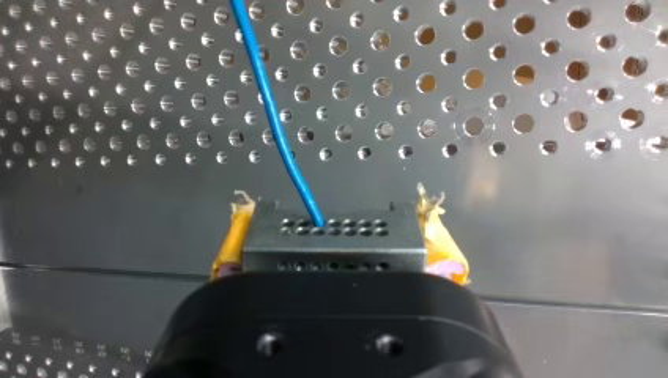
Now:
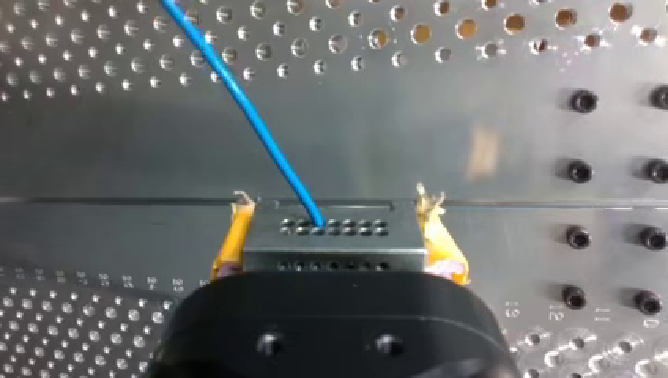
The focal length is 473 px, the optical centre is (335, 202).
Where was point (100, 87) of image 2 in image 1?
[136, 161]
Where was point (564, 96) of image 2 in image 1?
out of view
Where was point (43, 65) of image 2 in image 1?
[76, 139]
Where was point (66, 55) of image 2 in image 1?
[100, 129]
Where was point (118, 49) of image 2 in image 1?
[153, 124]
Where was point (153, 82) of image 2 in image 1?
[192, 157]
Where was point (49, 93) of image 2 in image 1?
[83, 167]
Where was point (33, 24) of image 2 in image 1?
[65, 98]
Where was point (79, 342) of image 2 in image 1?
out of view
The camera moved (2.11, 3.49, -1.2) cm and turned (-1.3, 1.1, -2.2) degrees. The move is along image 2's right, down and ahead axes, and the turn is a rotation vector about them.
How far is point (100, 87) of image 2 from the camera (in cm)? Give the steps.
Same point in image 1: (136, 161)
Lens distortion: small
With the camera's turn undone = (136, 161) rotated by (1.3, -1.1, 2.2) degrees = (127, 142)
Shift in y = 142 - 87 = 55 px
Pixels from centre = 142 - 202 = -60 px
Depth = (focal length · move down - pixels from centre · move ahead) / shift = (473 · 3.49 - (-60) · (-1.2)) / 55 = (1650.77 - 72) / 55 = 1578.77 / 55 = 28.7 cm
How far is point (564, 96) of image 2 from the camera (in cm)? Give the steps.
Same point in image 1: out of view, so can't triangulate
Depth ≈ 20.4 cm
